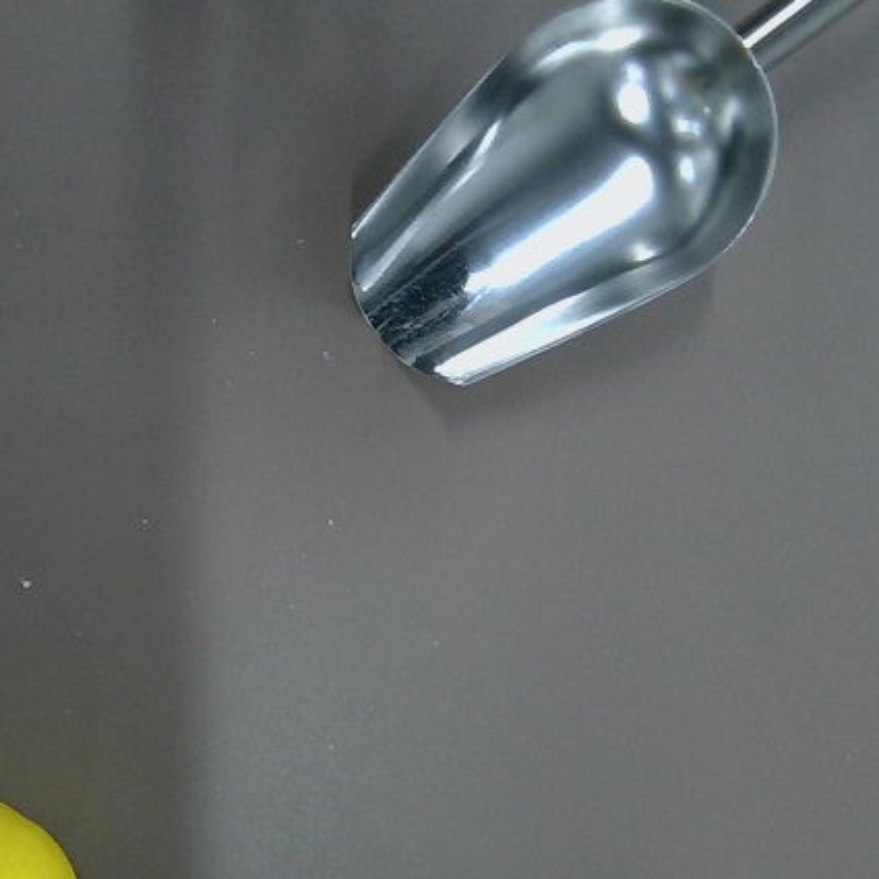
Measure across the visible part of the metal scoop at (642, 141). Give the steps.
Real span ≈ 9.6 cm
Edges: (534, 34), (738, 237)
Apparent span = √((738 - 534)² + (237 - 34)²) = 288 px
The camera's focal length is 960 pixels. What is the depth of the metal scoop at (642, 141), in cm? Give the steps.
Depth = focal length × real span / apparent span = 960 × 9.6 / 288 = 32.0 cm
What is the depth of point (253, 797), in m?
0.371
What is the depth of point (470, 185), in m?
0.330
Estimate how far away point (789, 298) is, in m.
0.356
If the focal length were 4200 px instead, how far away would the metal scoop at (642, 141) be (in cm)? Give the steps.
Depth = focal length × real span / apparent span = 4200 × 9.6 / 288 = 140.0 cm
